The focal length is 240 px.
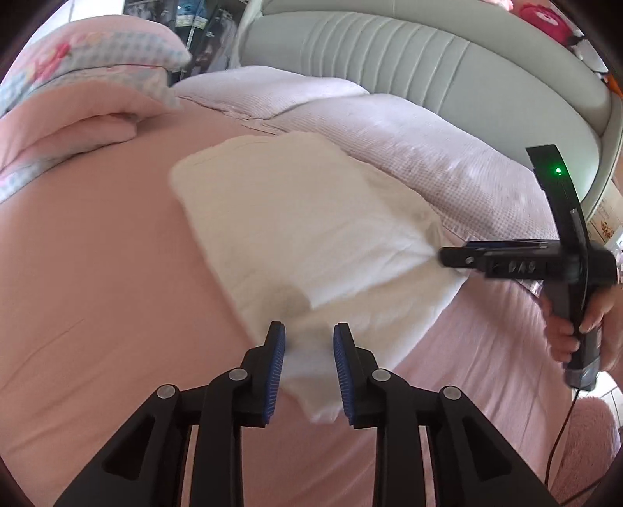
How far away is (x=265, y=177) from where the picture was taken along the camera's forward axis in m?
0.198

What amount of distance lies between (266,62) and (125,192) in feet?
2.968

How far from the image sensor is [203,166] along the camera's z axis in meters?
0.211

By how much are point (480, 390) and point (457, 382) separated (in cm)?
2.8

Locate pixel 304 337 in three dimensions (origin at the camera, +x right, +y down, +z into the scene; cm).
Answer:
(-0.2, 4.0, 12.9)

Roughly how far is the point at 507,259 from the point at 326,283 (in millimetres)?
140

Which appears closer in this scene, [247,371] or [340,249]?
[247,371]

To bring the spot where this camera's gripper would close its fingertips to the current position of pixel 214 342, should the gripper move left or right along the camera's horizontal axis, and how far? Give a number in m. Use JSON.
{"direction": "left", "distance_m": 0.059}

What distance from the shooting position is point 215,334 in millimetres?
141

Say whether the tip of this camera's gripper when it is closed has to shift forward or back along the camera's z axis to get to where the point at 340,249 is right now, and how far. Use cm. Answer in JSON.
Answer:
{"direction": "forward", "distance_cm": 3.1}

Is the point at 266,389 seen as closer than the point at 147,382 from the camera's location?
Yes

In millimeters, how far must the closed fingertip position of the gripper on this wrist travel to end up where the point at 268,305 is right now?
27

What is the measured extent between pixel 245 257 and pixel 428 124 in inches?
18.44

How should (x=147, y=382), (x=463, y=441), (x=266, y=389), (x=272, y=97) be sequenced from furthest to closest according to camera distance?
1. (x=272, y=97)
2. (x=147, y=382)
3. (x=266, y=389)
4. (x=463, y=441)

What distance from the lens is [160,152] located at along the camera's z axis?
28.2cm

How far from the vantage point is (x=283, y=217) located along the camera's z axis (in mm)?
171

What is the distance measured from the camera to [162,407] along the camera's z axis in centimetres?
5.2

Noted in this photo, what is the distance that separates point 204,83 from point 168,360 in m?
0.774

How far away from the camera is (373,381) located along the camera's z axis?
6.8cm

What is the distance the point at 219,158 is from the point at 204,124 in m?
0.243

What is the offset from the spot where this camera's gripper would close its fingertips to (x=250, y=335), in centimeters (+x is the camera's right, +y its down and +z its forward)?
(-3.4, 0.7, 0.6)

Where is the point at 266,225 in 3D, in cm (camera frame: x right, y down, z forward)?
(-2.9, -2.9, 16.5)

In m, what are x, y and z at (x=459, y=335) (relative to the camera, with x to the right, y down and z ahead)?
(0.129, 0.059, 0.170)

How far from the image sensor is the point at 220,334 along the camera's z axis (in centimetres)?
14.2

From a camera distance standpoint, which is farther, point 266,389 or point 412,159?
point 412,159

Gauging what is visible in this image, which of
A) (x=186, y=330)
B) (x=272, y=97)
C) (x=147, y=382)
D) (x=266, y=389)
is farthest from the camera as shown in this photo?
(x=272, y=97)

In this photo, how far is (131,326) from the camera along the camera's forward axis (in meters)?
0.128
